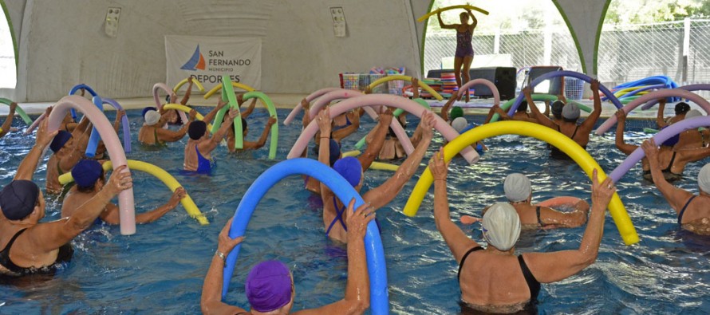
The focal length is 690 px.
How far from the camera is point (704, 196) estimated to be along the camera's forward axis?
6.24m

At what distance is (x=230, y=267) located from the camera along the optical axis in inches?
171

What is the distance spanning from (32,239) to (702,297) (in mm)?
5099

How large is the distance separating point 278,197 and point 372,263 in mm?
5130

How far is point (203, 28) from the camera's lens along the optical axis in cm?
2306

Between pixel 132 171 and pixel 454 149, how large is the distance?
562cm

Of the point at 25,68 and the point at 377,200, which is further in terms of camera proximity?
the point at 25,68

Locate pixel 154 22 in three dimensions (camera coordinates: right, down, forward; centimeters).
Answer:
(-654, -439, 2233)

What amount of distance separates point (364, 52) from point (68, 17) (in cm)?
925

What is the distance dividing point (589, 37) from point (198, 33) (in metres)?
12.5

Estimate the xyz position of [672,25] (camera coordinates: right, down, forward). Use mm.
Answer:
(11412, -4766, 24656)

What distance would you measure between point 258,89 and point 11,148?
11.0m

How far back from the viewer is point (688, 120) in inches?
249

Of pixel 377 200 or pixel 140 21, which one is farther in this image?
pixel 140 21

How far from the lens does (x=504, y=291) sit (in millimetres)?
4215

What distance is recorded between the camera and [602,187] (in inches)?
159

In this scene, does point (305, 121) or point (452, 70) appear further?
point (452, 70)

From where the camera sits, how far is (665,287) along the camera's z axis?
5.52 metres

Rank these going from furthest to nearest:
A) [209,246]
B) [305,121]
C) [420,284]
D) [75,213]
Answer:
[305,121] → [209,246] → [420,284] → [75,213]

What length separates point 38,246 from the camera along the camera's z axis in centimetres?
515

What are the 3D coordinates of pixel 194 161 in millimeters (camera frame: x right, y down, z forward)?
(-2306, 57, 9828)

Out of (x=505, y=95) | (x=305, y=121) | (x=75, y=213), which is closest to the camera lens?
(x=75, y=213)

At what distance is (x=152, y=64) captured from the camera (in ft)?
74.5
